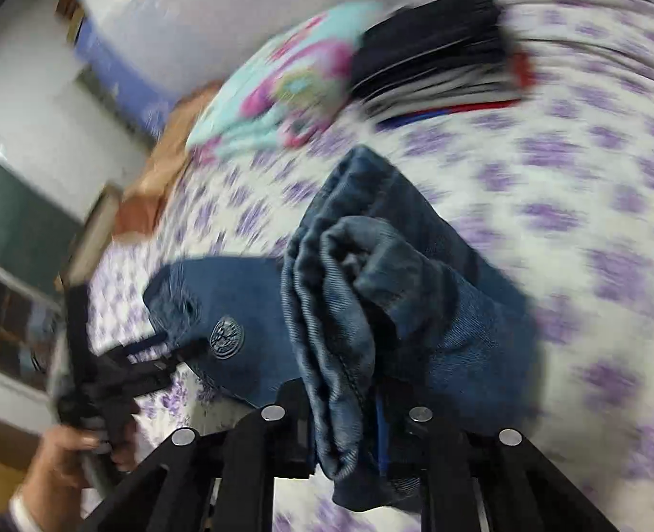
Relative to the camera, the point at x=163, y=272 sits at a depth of 0.392 metres.
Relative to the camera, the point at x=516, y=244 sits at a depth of 0.225 metres.
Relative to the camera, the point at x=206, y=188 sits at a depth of 0.610 metres.
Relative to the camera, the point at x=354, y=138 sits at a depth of 0.425 metres.
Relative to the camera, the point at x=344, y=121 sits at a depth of 0.458 metres.
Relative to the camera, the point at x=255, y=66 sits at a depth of 0.574 metres.
